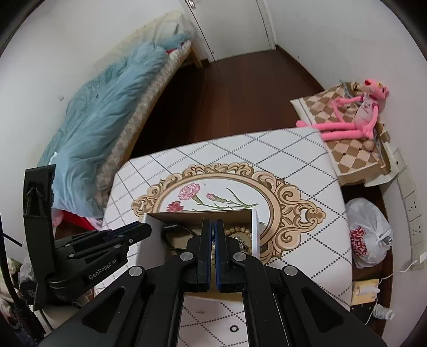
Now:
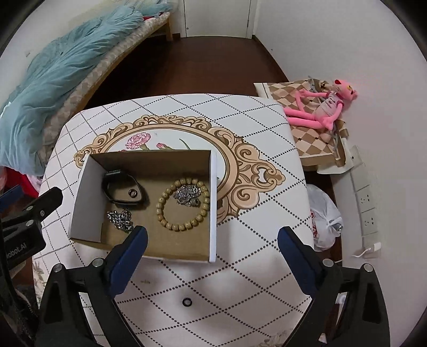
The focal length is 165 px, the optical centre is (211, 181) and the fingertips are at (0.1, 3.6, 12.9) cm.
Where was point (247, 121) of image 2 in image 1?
[286, 160]
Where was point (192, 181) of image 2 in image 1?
[240, 229]
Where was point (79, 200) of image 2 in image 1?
[142, 247]
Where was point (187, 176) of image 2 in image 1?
[236, 226]
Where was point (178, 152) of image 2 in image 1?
[225, 212]
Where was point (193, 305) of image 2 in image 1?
[238, 331]
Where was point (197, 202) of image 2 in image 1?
[245, 248]
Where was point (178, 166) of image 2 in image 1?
[226, 219]
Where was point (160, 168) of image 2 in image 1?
[211, 221]
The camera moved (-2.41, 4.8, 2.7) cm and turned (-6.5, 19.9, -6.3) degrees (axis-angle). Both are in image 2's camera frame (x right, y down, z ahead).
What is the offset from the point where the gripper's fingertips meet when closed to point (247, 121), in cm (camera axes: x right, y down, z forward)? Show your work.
In image 1: (286, 160)
Lens distortion: too large to triangulate
Depth ≈ 29.7 cm
Right of the camera ≈ 6.8 cm
Down from the camera ≈ -11.5 cm
Offset = (right, down, depth) − fingertips = (6.8, -11.5, 29.7) − (0.1, 3.6, 12.9) = (6.7, -15.1, 16.8) cm
Would the fingertips close on that exact spot? no
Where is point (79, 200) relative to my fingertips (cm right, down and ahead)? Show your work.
In image 1: (142, 247)
Lens distortion: too large to triangulate
Depth ≈ 16.3 cm
Right of the camera ≈ -17.3 cm
Down from the camera ≈ 2.5 cm
Offset = (right, down, depth) − fingertips = (-17.3, 2.5, 16.3) − (0.1, 3.6, 12.9) = (-17.4, -1.1, 3.4) cm
Would the fingertips close on that exact spot? no
